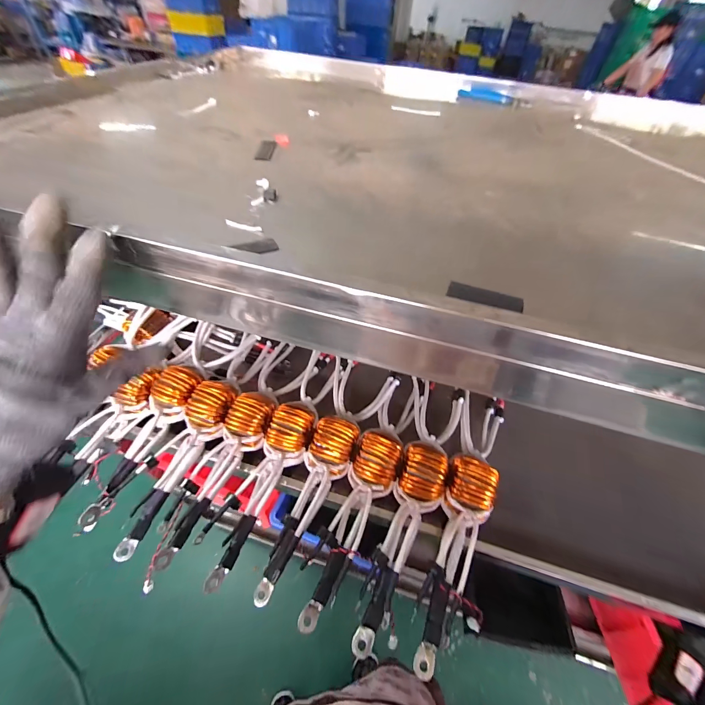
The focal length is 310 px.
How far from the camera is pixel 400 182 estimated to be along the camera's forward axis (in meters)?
0.326

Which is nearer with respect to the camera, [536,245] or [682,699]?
[536,245]

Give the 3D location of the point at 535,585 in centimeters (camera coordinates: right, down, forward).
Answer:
(41.7, 53.0, 71.1)

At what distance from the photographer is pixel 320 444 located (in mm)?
466

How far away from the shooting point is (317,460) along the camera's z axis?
46.6 centimetres

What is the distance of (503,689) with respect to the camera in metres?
1.006

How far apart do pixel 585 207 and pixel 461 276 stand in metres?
0.187

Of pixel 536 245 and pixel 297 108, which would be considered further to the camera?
pixel 297 108

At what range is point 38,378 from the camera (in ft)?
0.642

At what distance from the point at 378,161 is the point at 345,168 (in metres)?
0.047

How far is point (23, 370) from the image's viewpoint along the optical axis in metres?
0.191

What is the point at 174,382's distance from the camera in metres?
0.514

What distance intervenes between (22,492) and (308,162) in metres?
0.387

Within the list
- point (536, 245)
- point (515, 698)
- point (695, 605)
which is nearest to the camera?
point (536, 245)

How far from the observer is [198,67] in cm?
64.1

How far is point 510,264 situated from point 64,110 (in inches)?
23.25

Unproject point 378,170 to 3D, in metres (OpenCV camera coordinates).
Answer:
(0.029, -0.200, 0.344)

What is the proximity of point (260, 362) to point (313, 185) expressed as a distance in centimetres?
36.3

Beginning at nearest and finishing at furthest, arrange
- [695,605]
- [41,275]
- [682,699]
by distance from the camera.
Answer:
[41,275]
[682,699]
[695,605]

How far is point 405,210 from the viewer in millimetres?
290

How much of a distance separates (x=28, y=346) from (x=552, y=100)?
890 mm

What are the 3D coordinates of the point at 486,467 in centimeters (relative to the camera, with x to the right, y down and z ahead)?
(19.8, 17.1, 46.3)

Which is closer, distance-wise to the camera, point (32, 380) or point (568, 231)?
point (32, 380)
